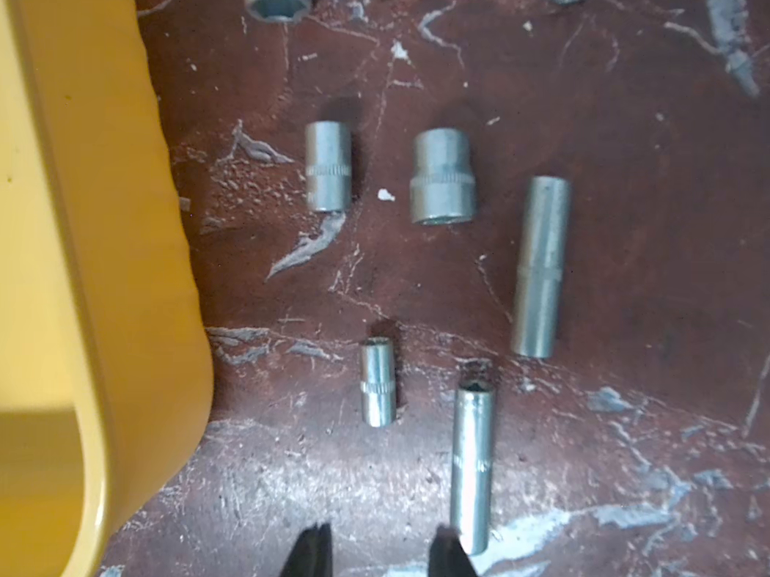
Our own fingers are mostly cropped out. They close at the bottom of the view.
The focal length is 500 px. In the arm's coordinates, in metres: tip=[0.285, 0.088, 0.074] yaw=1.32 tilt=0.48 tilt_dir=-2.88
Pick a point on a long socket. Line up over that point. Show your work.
Long socket: at (472, 462)
Going straight down, the gripper lands at: (429, 431)
Error right in the image ≈ 0.014 m
Error up in the image ≈ -0.004 m
Image right, in the arm's axes = (cos(yaw), sin(yaw)) = (cos(1.32), sin(1.32)) = (0.248, 0.969)
Image up, in the arm's axes = (-sin(yaw), cos(yaw)) = (-0.969, 0.248)
Move = error right × image right + error up × image up = 0.014 × (0.248, 0.969) + (-0.004) × (-0.969, 0.248) = (0.007, 0.013) m
New position = tip + move = (0.285, 0.088) + (0.007, 0.013) = (0.292, 0.101) m
Length of the move = √(0.007² + 0.013²) = 0.015 m
Lined up before moving (within 0.02 m)? 0.015 < 0.02, so yes
